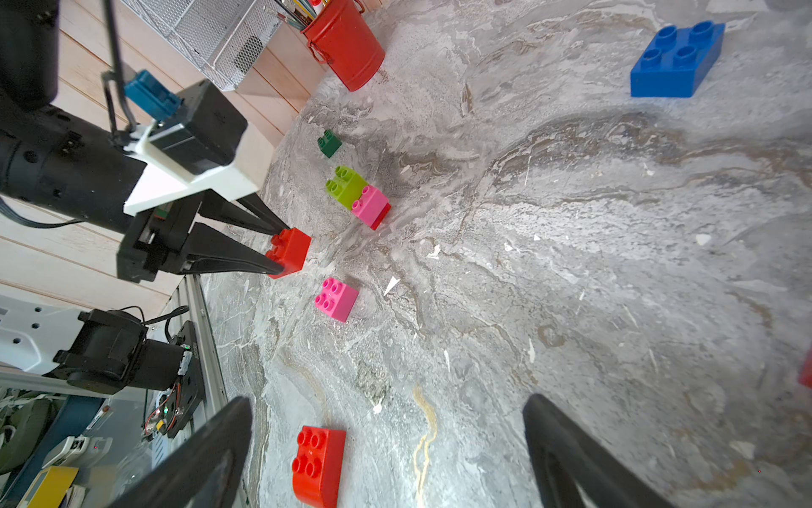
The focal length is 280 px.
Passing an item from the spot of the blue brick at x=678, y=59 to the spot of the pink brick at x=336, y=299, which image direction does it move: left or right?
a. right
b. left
b.
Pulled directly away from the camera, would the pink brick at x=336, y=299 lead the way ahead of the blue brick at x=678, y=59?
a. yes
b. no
a.
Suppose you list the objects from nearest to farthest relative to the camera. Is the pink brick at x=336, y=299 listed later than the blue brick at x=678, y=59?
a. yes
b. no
a.
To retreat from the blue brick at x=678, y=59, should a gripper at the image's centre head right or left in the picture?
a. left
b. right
a.
